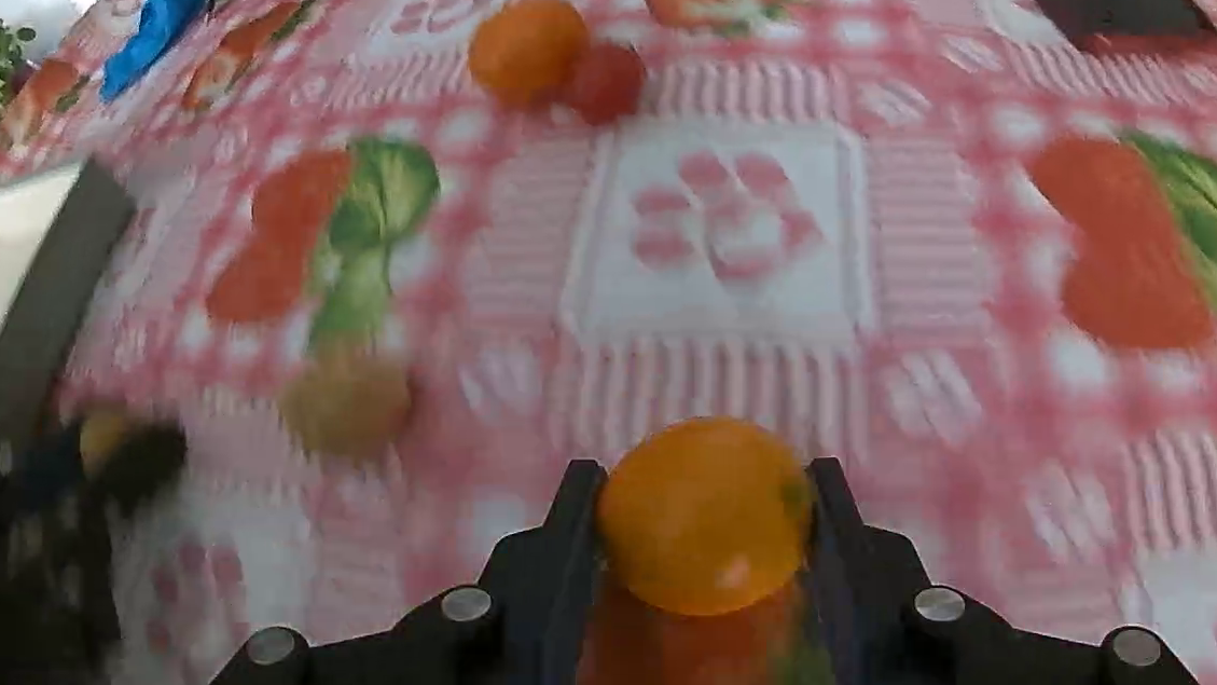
What's the z-distance of the round orange fruit from the camera? (Unit: cm) -> 9.8
What gripper opening do I need for the round orange fruit? (Unit: cm) -> 3.5
